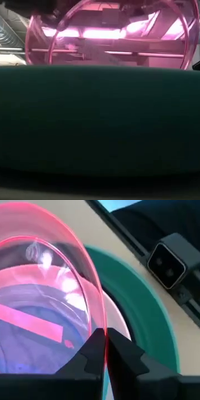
quick q: the point at [131, 381] under 15 centimetres from the cam?
(a) Yes
(b) No
(a) Yes
How far from the camera would you say the small translucent pink plate at pixel [20, 306] is?
(a) 28.5 centimetres
(b) 7.4 centimetres
(c) 56.0 centimetres
(d) 14.5 centimetres
(d) 14.5 centimetres
Tell me which of the point at [22, 307] and the point at [156, 368] sits nearer to the lens.
(a) the point at [156, 368]
(b) the point at [22, 307]
(a) the point at [156, 368]
Of the point at [170, 387] and the point at [157, 331], is the latter farther from the camera?
(a) No
(b) Yes
(b) Yes
Measure the point at [140, 282] to the small translucent pink plate at pixel [20, 306], straight line.
(a) 12.1 centimetres
(b) 18.2 centimetres
(a) 12.1 centimetres
